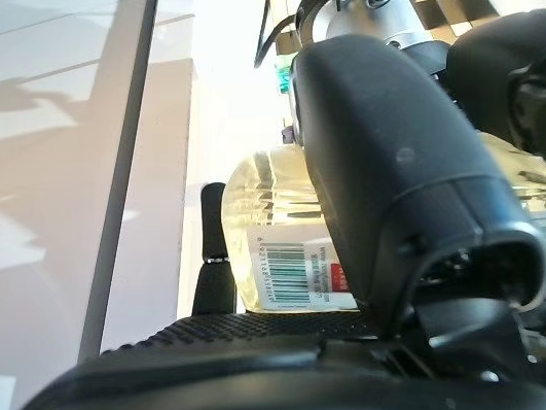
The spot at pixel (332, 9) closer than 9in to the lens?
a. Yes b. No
a
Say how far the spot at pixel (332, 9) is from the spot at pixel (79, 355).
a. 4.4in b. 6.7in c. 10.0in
c
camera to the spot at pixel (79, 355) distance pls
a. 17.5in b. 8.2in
b
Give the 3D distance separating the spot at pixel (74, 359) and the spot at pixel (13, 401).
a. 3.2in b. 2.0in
b
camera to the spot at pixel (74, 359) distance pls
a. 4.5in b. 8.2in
b
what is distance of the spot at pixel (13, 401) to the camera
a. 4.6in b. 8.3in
b
